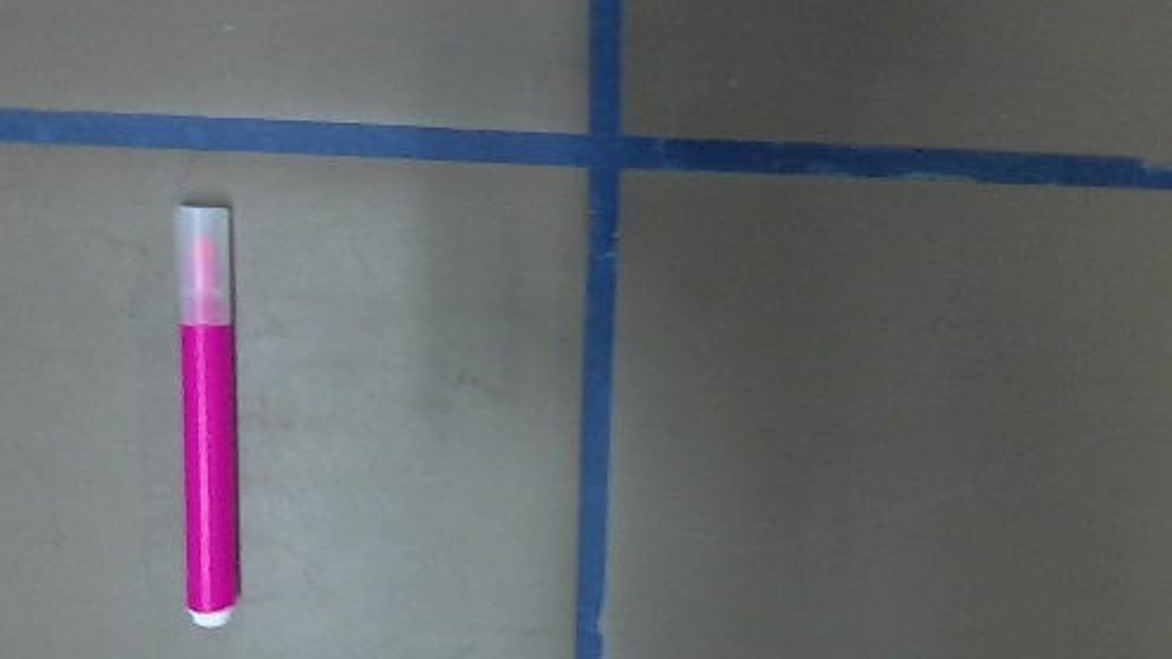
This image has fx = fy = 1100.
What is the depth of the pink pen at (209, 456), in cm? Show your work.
Actual span ~ 13.4 cm
Endpoints: (203, 208), (214, 626)
Apparent span = sqrt((214 - 203)**2 + (626 - 208)**2) = 418 px
Distance from the camera = focal length * actual span / apparent span = 1100 * 13.4 / 418 = 35.3 cm
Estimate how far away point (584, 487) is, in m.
0.368
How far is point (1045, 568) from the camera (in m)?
0.386
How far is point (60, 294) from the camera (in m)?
0.342
